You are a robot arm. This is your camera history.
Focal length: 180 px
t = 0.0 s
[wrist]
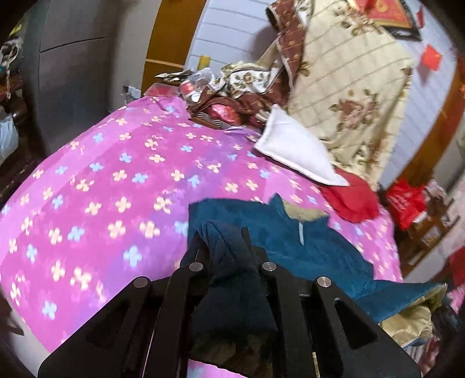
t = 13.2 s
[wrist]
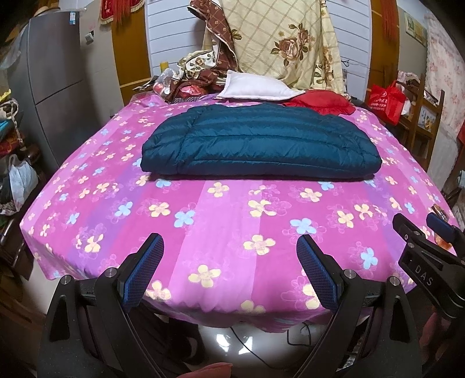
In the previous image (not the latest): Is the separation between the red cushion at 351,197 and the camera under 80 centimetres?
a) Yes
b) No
a

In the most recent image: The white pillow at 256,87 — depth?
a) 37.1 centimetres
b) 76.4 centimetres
b

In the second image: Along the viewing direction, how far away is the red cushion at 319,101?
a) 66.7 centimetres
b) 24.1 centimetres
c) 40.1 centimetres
a

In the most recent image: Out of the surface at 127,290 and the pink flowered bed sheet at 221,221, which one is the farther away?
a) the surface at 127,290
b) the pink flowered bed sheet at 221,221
b

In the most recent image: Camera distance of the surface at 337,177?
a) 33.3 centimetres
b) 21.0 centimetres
a

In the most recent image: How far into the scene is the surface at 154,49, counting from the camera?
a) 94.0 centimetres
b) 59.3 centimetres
a

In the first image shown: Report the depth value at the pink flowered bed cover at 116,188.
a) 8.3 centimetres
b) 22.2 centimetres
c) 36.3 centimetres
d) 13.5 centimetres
c

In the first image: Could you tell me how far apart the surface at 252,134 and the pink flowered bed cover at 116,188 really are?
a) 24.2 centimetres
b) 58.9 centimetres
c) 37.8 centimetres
b

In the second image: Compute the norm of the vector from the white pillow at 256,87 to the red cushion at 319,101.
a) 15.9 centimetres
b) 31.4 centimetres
b

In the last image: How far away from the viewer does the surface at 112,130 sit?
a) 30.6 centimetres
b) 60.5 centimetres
b

